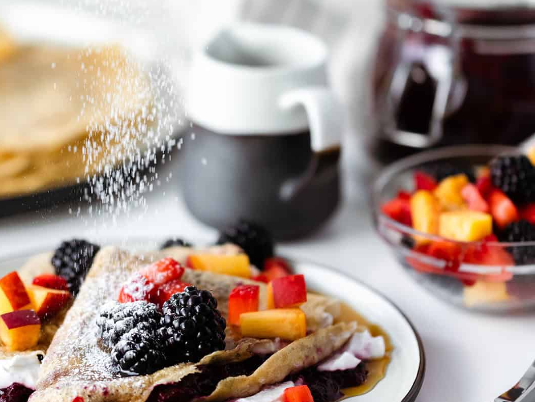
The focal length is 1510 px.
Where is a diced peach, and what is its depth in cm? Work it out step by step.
Position in the image: (274, 324)
Opposite edges: (240, 324), (305, 324)
Span in the image = 305 - 240 = 65 px
Real span ≈ 2.1 cm
Distance = focal length · real span / span in the image = 1510 · 2.1 / 65 = 48.8 cm
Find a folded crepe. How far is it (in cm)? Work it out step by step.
Position in the image: (115, 390)
Opposite edges: (43, 359), (354, 329)
Span in the image = √((354 - 43)² + (359 - 329)²) = 312 px
Real span ≈ 9.8 cm
Distance = focal length · real span / span in the image = 1510 · 9.8 / 312 = 47.4 cm
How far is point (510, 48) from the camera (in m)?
0.64
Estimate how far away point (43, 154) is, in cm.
64.4
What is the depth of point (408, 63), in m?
0.66
